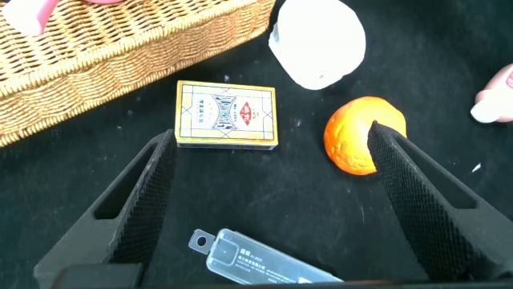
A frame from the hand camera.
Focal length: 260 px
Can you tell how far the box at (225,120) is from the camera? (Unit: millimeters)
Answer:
243
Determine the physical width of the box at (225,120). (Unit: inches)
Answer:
2.5
